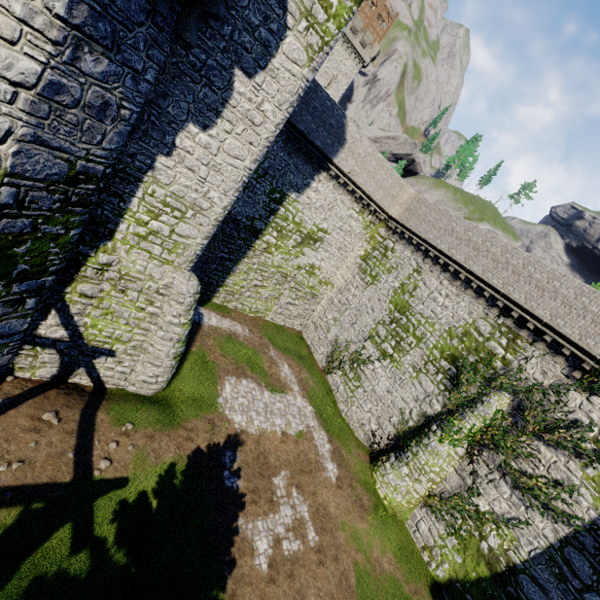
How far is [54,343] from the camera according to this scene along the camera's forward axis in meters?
11.9

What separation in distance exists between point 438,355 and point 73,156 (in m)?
20.4

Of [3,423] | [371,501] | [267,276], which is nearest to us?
[3,423]

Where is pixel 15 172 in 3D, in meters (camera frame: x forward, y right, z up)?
(7.09, -6.38, 2.85)

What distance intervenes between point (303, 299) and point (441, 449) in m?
15.6

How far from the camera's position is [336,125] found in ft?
65.6

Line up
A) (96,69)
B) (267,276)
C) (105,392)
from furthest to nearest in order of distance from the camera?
(267,276) → (105,392) → (96,69)

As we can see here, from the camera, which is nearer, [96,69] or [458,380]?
[96,69]

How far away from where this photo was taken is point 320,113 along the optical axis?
19.1 m

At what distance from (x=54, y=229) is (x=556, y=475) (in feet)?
73.2

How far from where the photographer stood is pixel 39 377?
1216 cm

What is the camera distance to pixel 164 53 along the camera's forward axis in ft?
26.9

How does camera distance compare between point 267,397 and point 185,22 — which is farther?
point 267,397

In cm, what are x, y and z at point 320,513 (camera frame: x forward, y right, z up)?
(1533, 102, -1060)

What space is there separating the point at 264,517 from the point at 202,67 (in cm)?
1708

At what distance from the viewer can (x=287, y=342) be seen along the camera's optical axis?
2586 cm

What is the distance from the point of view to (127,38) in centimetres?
707

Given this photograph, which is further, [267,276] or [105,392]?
[267,276]

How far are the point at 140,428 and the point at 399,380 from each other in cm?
1603

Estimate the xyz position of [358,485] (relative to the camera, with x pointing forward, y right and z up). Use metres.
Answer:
(18.02, 3.41, -10.83)

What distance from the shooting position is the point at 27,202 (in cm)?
779

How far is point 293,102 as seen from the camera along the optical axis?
1123 centimetres

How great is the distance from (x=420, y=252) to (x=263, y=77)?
1708cm
